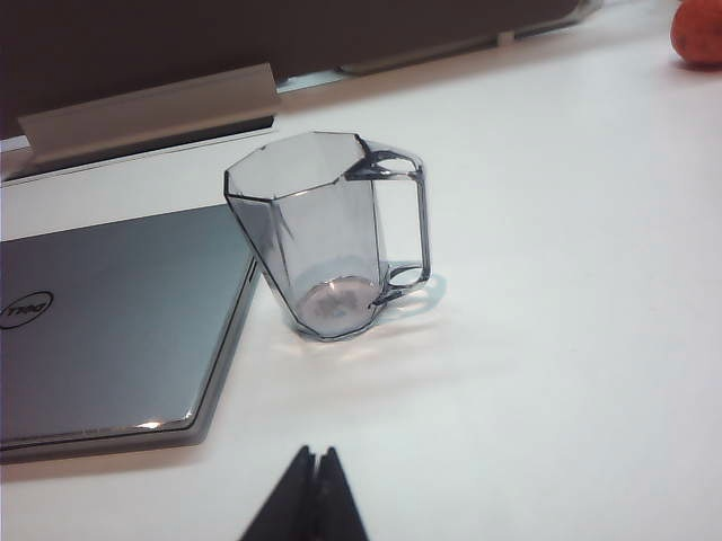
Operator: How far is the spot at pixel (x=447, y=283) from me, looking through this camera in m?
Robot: About 0.328 meters.
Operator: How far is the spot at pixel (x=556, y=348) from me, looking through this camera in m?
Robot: About 0.267 meters.
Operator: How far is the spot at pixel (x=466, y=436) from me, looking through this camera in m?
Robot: About 0.236 meters.
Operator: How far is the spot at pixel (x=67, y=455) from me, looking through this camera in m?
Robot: About 0.274 meters.
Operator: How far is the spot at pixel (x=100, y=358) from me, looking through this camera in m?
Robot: About 0.306 meters.
